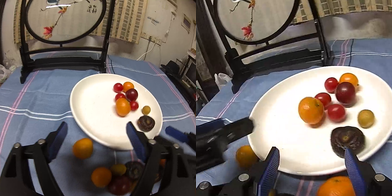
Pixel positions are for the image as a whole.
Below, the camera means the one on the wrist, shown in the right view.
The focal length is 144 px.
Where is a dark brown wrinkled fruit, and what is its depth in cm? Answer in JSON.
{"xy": [347, 140], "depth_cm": 16.9}
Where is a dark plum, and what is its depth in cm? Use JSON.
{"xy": [345, 92], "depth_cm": 23.0}
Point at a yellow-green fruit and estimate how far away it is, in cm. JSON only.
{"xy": [365, 118], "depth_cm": 19.3}
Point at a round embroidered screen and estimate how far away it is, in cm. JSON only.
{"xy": [256, 1], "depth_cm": 29.3}
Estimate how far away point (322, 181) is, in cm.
16.6
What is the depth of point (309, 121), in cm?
21.8
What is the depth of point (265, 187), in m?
0.08
